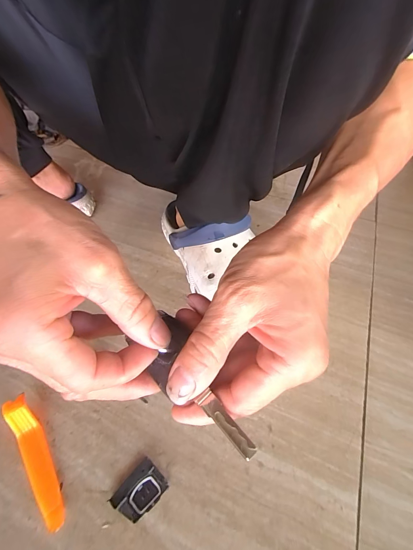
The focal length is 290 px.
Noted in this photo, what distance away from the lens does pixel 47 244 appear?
0.143m

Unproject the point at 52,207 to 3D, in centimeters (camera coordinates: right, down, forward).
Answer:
(-8.1, -3.6, 15.3)

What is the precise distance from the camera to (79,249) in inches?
5.82

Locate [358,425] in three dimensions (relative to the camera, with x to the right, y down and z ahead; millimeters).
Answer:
(147, 146, 283)

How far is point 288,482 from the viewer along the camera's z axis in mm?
252

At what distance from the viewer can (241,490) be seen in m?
0.248

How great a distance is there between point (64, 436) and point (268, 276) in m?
0.249

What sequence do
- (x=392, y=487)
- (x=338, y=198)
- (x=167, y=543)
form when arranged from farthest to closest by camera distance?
1. (x=392, y=487)
2. (x=167, y=543)
3. (x=338, y=198)

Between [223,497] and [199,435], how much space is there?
0.050m

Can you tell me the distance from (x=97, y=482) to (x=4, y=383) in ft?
0.466

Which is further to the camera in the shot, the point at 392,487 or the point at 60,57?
the point at 60,57

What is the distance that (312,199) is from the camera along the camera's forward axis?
7.28 inches

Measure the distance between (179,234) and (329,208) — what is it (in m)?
0.205

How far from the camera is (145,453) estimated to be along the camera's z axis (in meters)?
0.264

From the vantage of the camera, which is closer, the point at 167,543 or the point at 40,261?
the point at 40,261

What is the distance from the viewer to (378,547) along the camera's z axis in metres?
0.224

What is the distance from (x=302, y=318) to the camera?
149 millimetres

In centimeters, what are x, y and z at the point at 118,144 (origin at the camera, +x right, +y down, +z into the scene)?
(-11.5, -17.1, 37.6)

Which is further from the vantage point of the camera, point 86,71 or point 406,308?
point 406,308

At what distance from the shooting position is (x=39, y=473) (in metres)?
0.249

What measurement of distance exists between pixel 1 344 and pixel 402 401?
35.0 centimetres

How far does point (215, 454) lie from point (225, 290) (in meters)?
0.186

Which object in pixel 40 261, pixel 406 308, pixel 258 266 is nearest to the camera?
pixel 40 261
